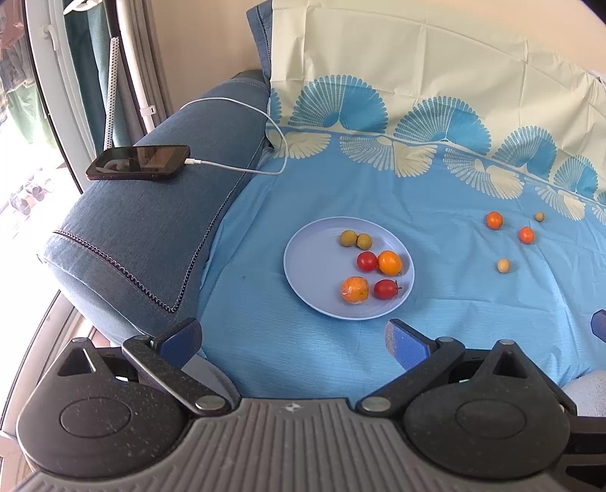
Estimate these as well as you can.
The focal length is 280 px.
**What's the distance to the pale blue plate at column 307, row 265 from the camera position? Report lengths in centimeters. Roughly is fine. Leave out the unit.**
43

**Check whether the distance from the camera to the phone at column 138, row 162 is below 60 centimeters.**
yes

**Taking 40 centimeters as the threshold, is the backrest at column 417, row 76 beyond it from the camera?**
yes

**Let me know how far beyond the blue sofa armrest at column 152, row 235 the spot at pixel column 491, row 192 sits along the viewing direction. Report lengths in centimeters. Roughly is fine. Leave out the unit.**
26

